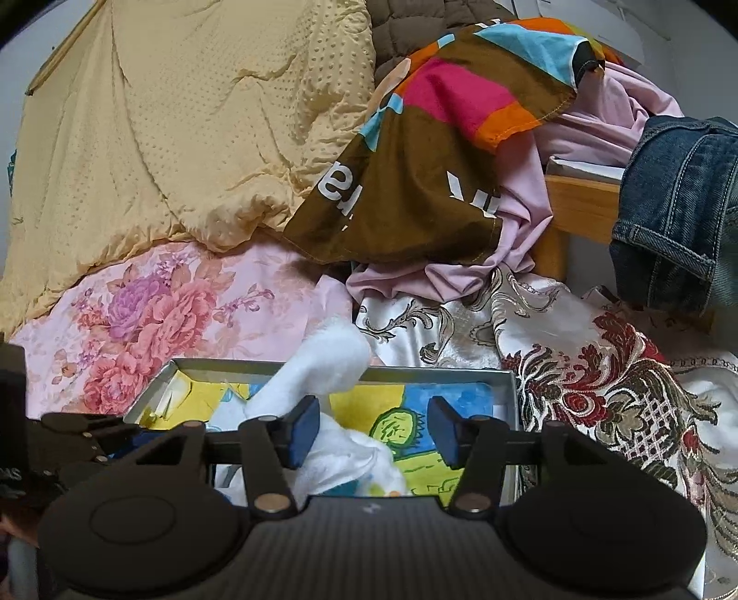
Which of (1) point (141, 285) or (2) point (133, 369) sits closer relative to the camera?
(2) point (133, 369)

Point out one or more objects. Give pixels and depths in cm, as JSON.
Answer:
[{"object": "tray", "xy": [152, 393], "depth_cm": 31.2}]

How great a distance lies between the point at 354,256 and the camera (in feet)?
1.29

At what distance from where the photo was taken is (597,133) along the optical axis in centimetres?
26.7

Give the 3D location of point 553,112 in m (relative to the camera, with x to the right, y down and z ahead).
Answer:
(0.187, -0.216, 0.270)

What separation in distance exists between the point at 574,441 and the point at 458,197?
29.1 cm

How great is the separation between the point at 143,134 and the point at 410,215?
72.0 cm

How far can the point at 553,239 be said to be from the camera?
320 mm

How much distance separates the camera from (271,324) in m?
0.44

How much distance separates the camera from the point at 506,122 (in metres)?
0.27

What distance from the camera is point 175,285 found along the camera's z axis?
0.50 metres

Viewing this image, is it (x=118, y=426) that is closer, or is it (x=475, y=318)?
(x=118, y=426)

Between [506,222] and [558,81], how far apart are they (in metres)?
0.18

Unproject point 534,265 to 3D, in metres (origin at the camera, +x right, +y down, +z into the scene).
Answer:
(0.175, -0.061, 0.339)

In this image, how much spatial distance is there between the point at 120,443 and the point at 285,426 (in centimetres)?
20.5

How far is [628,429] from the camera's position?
0.436ft

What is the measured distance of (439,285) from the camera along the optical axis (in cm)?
33.5

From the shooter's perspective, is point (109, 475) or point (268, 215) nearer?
point (109, 475)
